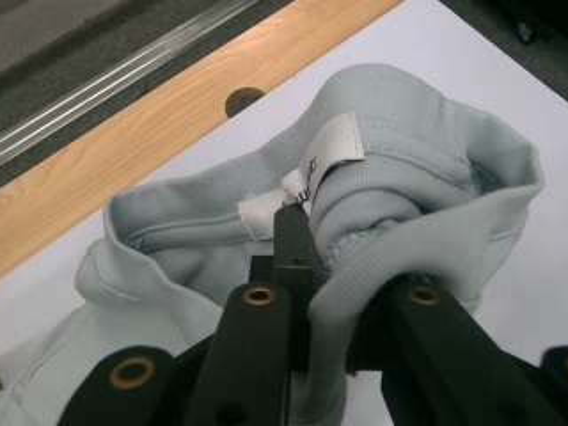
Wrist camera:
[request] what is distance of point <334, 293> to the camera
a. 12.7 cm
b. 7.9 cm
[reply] b. 7.9 cm
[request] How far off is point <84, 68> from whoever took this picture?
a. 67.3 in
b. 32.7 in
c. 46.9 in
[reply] c. 46.9 in
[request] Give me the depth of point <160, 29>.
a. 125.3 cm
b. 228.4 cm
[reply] a. 125.3 cm
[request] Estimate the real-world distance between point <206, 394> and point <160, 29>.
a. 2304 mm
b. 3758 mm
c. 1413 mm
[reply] c. 1413 mm
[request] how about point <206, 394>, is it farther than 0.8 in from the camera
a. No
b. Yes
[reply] b. Yes
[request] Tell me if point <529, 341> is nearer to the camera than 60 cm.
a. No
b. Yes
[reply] b. Yes
